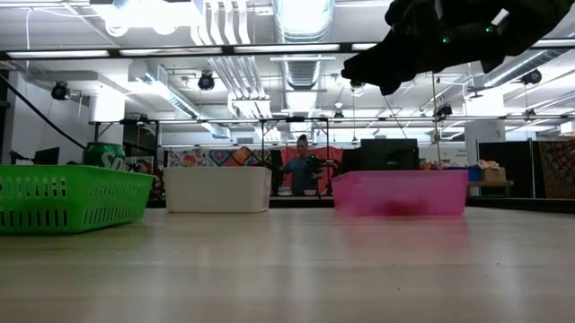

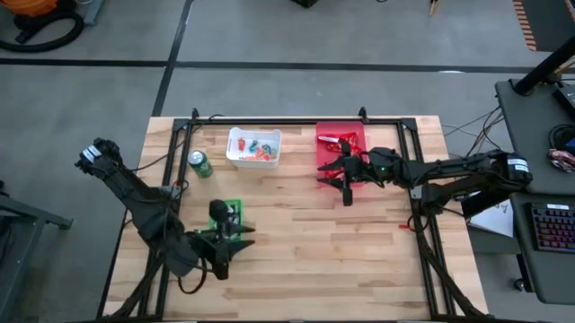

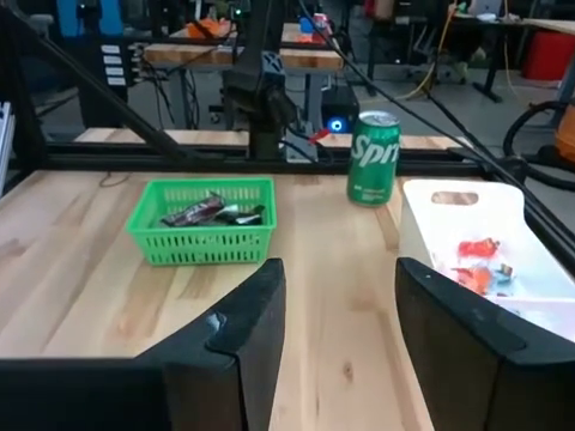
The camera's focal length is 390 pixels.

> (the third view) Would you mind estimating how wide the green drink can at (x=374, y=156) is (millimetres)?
approximately 62 millimetres
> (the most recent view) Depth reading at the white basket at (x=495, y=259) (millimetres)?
approximately 444 millimetres
